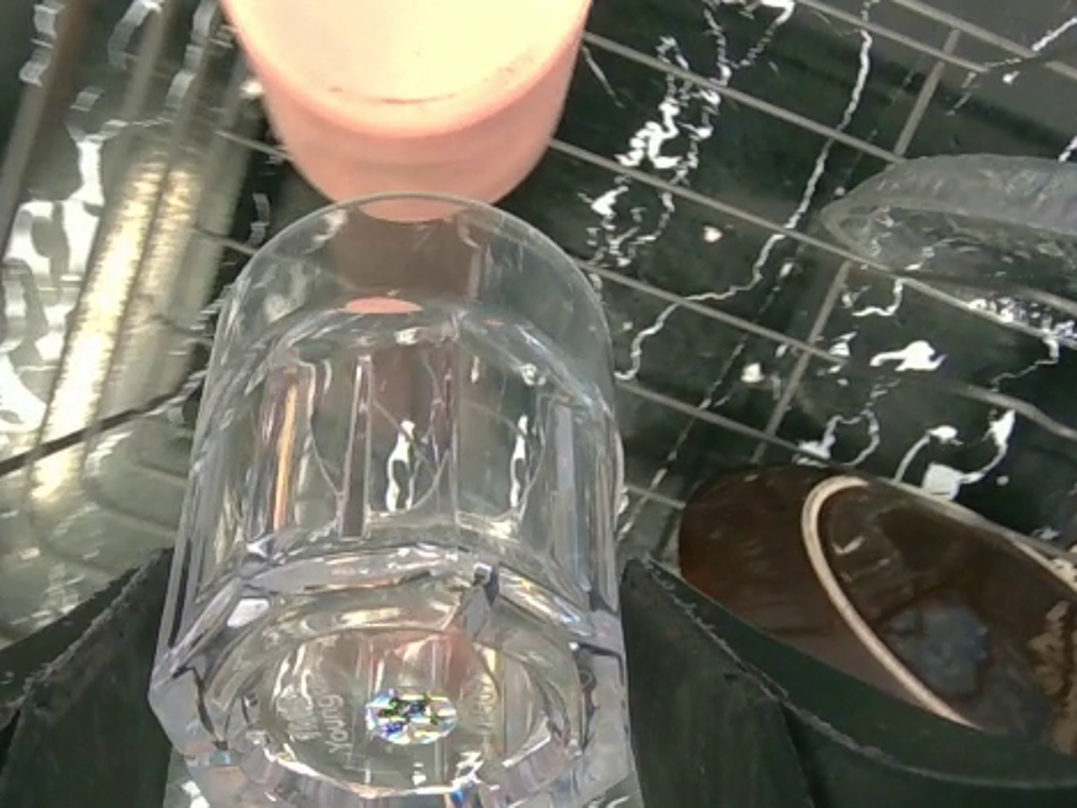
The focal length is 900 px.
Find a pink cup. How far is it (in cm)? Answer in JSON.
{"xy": [410, 24], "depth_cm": 13.8}
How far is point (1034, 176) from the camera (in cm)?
18.6
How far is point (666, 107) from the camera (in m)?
0.29
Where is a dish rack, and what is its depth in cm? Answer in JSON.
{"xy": [778, 51], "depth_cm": 28.2}
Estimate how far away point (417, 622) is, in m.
0.12
